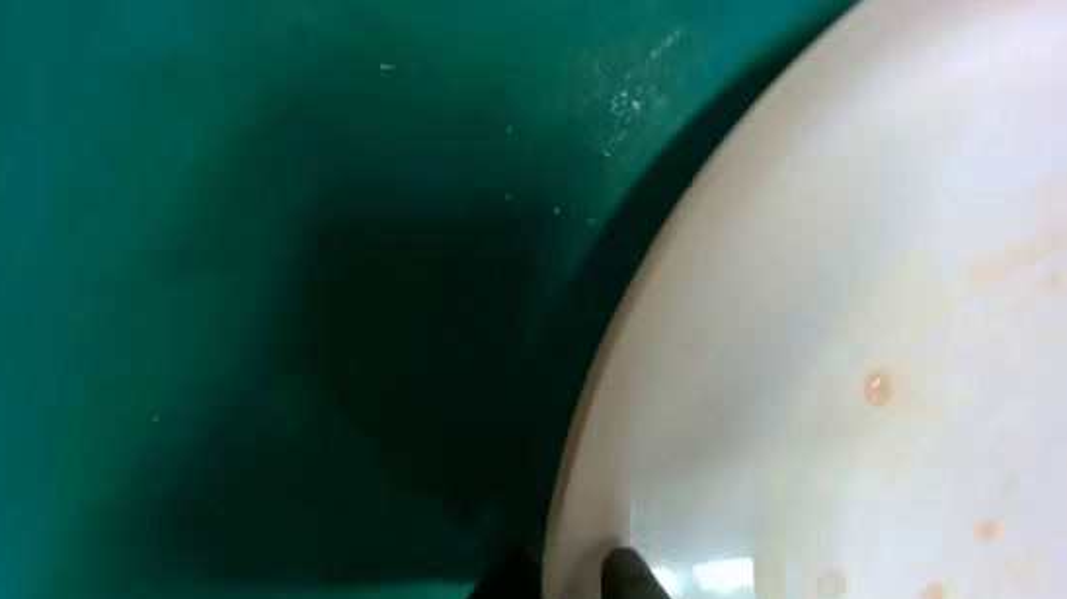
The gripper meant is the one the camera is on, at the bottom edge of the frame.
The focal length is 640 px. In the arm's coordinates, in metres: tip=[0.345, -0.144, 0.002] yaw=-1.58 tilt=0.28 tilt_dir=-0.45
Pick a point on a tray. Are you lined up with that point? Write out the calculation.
Tray: pixel (880, 313)
Where the gripper would land: (563, 577)
Gap right in the image ≈ 0.049 m
Gap up in the image ≈ 0.039 m
Image right, in the arm's axes = (cos(yaw), sin(yaw)) = (cos(-1.58), sin(-1.58)) = (-0.009, -1.000)
Image up, in the arm's axes = (-sin(yaw), cos(yaw)) = (1.000, -0.009)
Move = gap right * image right + gap up * image up = 0.049 * (-0.009, -1.000) + 0.039 * (1.000, -0.009) = (0.039, -0.049) m
New position = tip + move = (0.345, -0.144) + (0.039, -0.049) = (0.384, -0.193) m
Length of the move = sqrt(0.039^2 + (-0.049)^2) = 0.063 m
Lined up (within 0.02 m)? 0.063 >= 0.02, so no
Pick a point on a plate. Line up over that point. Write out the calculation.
Plate: pixel (919, 352)
Where the gripper would land: (563, 577)
Gap right in the image ≈ 0.057 m
Gap up in the image ≈ 0.033 m
Image right, in the arm's axes = (cos(yaw), sin(yaw)) = (cos(-1.58), sin(-1.58)) = (-0.009, -1.000)
Image up, in the arm's axes = (-sin(yaw), cos(yaw)) = (1.000, -0.009)
Move = gap right * image right + gap up * image up = 0.057 * (-0.009, -1.000) + 0.033 * (1.000, -0.009) = (0.032, -0.057) m
New position = tip + move = (0.345, -0.144) + (0.032, -0.057) = (0.377, -0.201) m
Length of the move = sqrt(0.032^2 + (-0.057)^2) = 0.065 m
Lined up already (within 0.02 m)? 0.065 >= 0.02, so no
